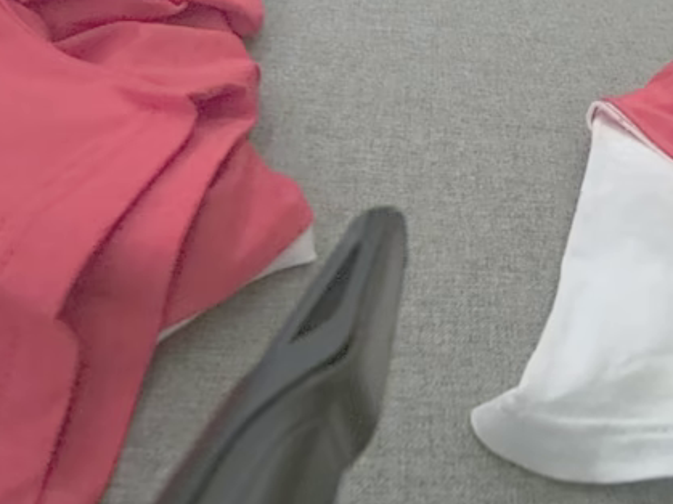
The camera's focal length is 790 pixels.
Q1. Which lies at the greater depth: pixel (323, 345) or pixel (606, 215)?
A1. Pixel (606, 215)

Q2. Report the point-to-point distance between pixel (50, 44) and pixel (232, 336).
A2. 9.5 cm

Q3. Check if pixel (538, 191) is closer to camera than pixel (232, 336).
A3. No

Q4. In this picture, how far from the camera is pixel (428, 434)?
A4. 18.7 cm

Q5. What is the distance between the camera and pixel (113, 47)?
A5. 24.3 cm

Q6. Depth reading at pixel (50, 44)?
A6. 22.9 cm

